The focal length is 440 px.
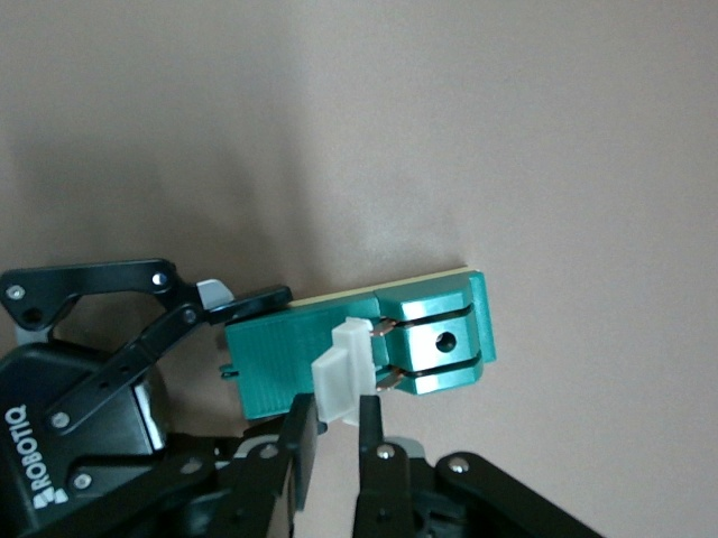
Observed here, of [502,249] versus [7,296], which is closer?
[7,296]

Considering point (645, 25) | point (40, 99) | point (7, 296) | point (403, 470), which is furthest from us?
point (645, 25)

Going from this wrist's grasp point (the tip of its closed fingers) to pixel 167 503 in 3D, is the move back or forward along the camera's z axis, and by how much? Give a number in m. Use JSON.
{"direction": "back", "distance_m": 0.065}

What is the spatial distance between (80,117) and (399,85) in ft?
0.489

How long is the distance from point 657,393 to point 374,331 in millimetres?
179

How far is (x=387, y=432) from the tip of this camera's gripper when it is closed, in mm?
72

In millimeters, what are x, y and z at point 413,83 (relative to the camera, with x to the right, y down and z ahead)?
(25, -91, 211)

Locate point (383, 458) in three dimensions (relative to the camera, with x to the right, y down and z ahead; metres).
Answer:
(0.006, 0.050, 0.115)

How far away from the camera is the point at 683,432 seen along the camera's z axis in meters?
0.246

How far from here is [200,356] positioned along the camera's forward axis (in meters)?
0.210

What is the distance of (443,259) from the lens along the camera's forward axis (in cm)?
22.1

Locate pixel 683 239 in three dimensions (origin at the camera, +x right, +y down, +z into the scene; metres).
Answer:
(0.176, -0.017, 0.235)

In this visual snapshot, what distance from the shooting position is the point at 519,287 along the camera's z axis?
227 millimetres

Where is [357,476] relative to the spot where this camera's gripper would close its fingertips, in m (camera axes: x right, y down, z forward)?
(0.008, 0.049, 0.063)

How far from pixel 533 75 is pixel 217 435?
0.240 m

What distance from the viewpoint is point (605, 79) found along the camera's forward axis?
22.1cm

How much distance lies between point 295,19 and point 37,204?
147 mm

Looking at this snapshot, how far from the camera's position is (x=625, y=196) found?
0.750ft

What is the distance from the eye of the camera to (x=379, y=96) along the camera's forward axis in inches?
8.26

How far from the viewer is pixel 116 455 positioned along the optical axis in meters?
0.168

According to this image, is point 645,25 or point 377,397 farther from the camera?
point 645,25

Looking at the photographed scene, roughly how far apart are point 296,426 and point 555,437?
0.552 ft

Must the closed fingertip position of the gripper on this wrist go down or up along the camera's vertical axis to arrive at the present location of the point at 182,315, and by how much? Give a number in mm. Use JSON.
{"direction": "up", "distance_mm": 42}

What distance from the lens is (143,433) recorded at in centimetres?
17.1

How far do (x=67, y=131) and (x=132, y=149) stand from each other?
0.029 meters

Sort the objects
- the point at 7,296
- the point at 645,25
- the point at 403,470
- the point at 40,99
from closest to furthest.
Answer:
the point at 403,470
the point at 7,296
the point at 40,99
the point at 645,25

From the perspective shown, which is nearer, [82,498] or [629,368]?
[82,498]
